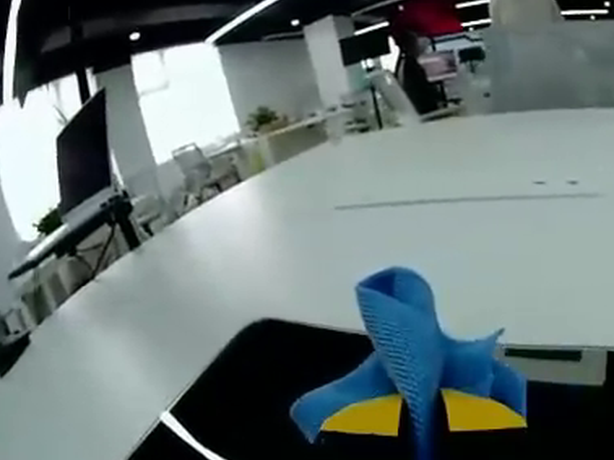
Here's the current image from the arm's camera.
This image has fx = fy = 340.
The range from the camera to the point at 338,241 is 321 millimeters.
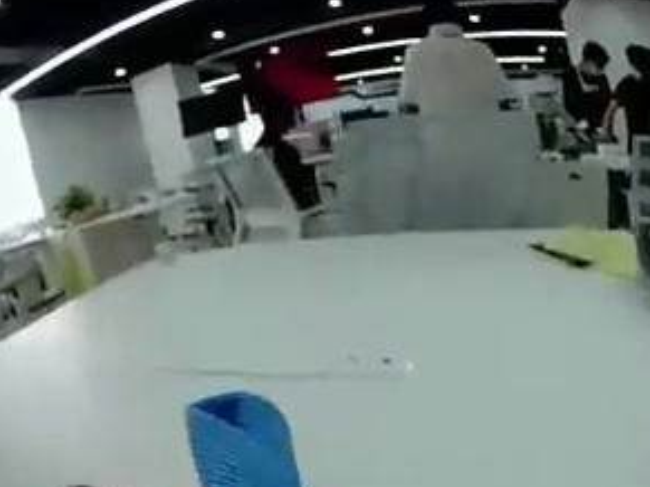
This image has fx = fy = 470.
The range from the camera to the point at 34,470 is 325 millimeters.
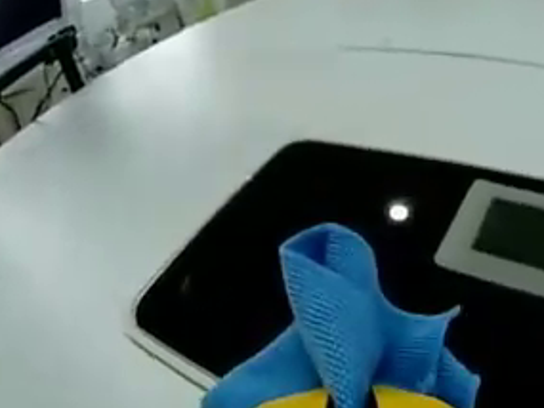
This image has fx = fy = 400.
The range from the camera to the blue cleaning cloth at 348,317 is 118 millimeters.
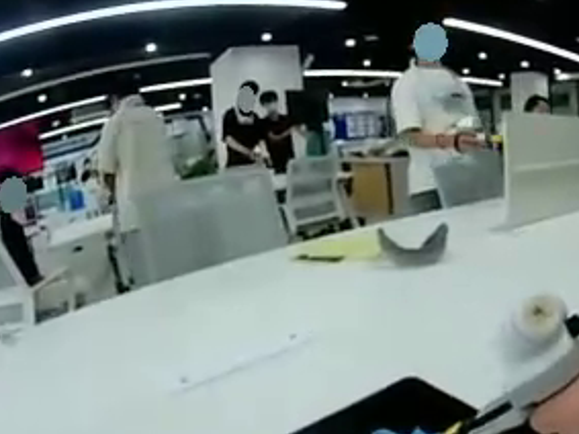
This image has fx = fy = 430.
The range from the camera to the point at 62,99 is 6088 millimeters.
